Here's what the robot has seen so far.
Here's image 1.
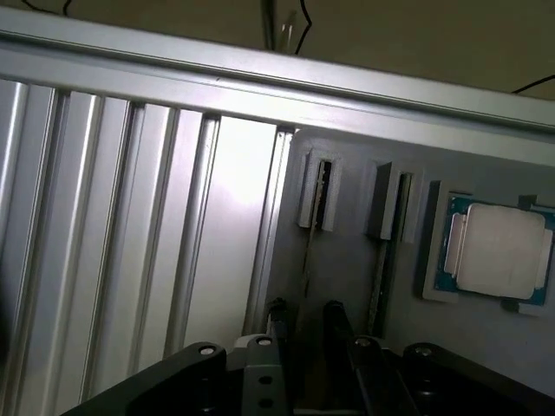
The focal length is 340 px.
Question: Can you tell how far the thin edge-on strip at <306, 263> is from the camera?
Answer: 17 centimeters

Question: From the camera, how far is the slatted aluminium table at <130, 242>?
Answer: 18 centimeters

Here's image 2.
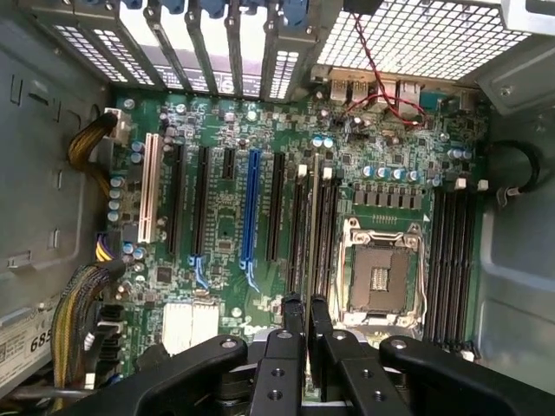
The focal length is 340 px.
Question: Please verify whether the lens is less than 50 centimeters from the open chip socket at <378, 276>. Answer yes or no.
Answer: Yes

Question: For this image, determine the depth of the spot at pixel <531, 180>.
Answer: 25 centimeters

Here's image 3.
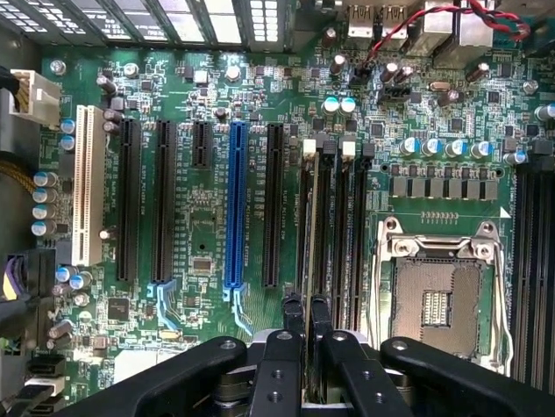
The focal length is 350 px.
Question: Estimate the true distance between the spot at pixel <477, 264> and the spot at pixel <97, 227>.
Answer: 21 centimeters

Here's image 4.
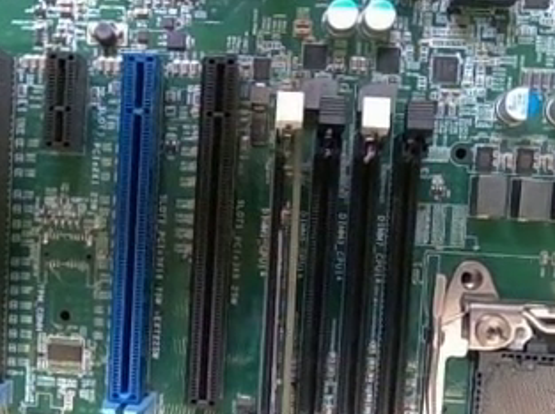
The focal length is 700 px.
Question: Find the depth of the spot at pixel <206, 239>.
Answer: 18 centimeters

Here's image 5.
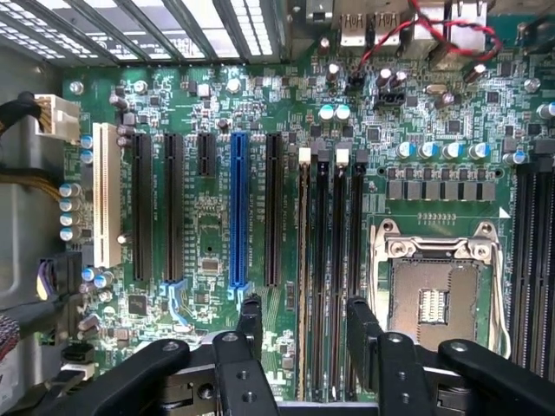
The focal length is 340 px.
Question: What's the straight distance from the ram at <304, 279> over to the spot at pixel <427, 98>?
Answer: 13 centimeters

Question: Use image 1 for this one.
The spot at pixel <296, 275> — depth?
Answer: 17 centimeters

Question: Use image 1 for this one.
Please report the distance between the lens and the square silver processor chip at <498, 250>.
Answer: 16 centimeters

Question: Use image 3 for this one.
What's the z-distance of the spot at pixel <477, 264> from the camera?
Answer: 19 centimeters

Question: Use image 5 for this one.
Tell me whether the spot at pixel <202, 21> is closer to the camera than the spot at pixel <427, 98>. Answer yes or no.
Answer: Yes

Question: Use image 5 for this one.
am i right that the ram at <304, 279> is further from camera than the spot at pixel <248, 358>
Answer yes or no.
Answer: Yes

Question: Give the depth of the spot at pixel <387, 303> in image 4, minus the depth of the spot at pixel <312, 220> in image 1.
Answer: 4 centimeters

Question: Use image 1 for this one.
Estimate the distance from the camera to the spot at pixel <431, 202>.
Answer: 17 centimeters

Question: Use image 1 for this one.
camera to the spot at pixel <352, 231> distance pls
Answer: 17 centimeters

